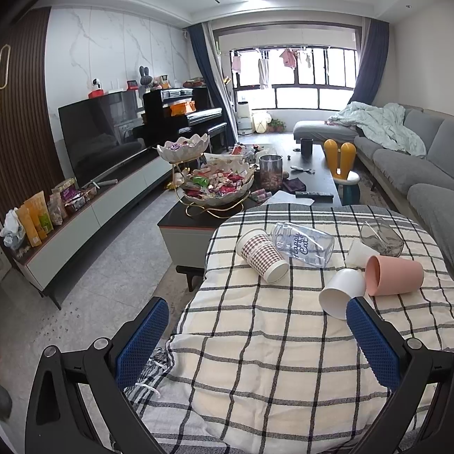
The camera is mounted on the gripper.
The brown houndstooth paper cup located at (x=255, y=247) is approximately 5.7cm in width.
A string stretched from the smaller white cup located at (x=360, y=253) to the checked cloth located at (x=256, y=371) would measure 28.6cm.
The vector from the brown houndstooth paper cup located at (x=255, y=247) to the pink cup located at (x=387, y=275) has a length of 23.9cm.
